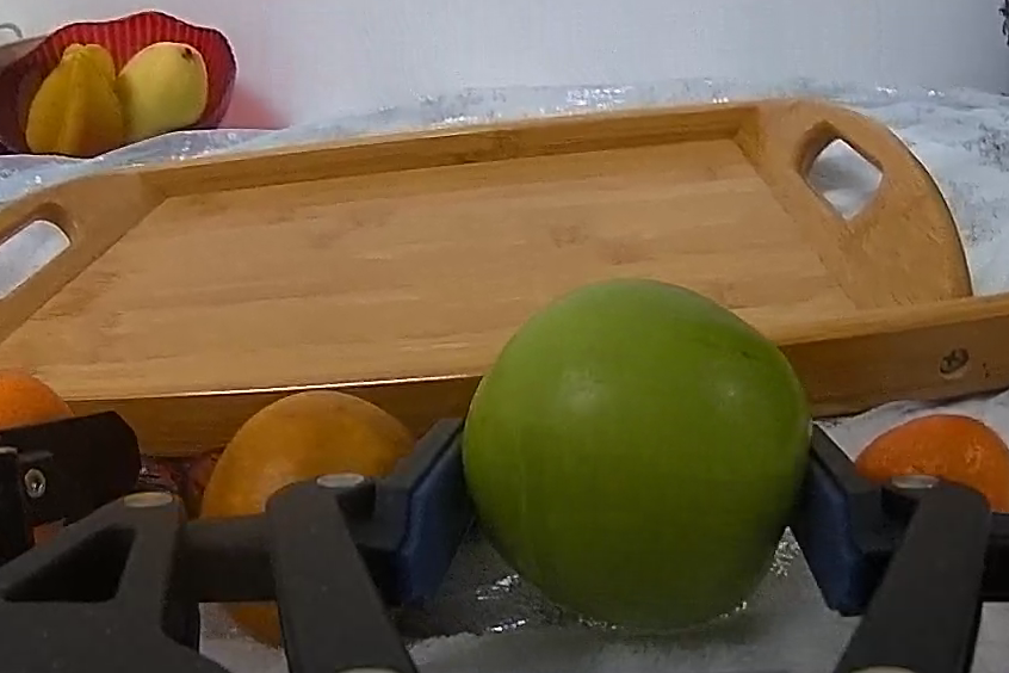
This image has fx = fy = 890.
Q: Which way along the image's horizontal axis does the green fruit at (x=637, y=433) need to go to meet the orange at (x=954, y=450)? Reply with left or right.
A: Right.
Q: Hey, can you tell me if the green fruit at (x=637, y=433) is wider than 0.06 m? True or false?
A: False.
